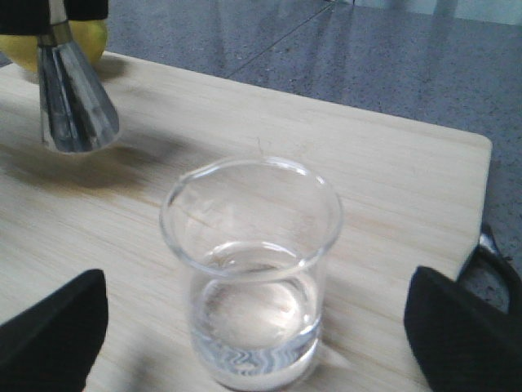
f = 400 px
Suppose a depth sensor read the lemon at [90, 33] as exactly as far away as the jigger at [80, 122], and the reading for the jigger at [80, 122] was accurate. Was the reading for the lemon at [90, 33] too high or too low?
=> Too low.
To bring the camera into contact with one of the lemon at [90, 33] or the jigger at [80, 122], which needs more travel?
=> The lemon.
